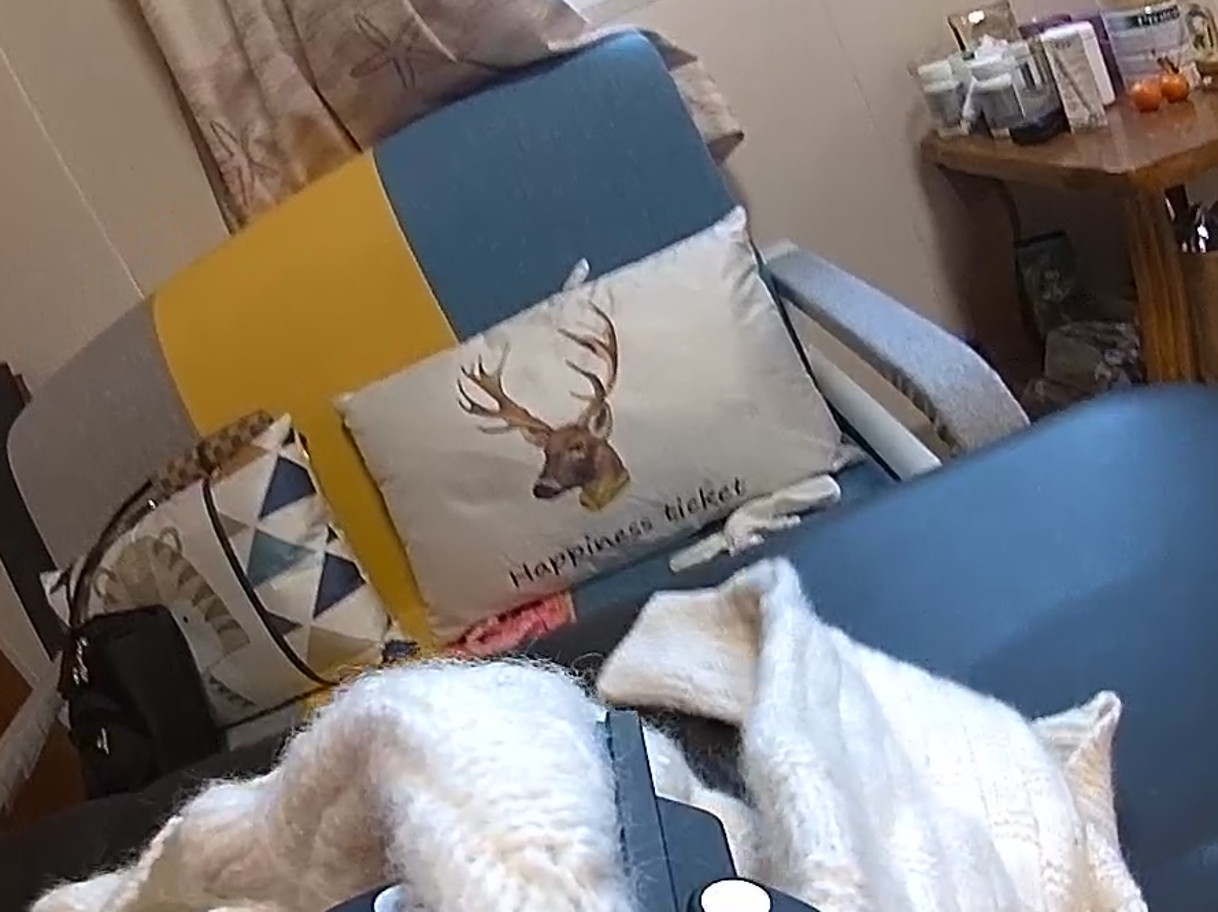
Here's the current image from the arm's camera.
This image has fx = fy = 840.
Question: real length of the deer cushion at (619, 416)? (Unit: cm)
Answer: 49.3 centimeters

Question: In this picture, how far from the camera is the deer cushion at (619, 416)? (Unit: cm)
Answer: 87.2 centimeters

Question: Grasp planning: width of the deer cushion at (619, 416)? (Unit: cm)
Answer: 30.4 centimeters

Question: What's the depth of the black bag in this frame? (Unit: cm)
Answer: 90.3 centimeters

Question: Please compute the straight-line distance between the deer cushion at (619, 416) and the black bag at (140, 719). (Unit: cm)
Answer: 66.2 centimeters

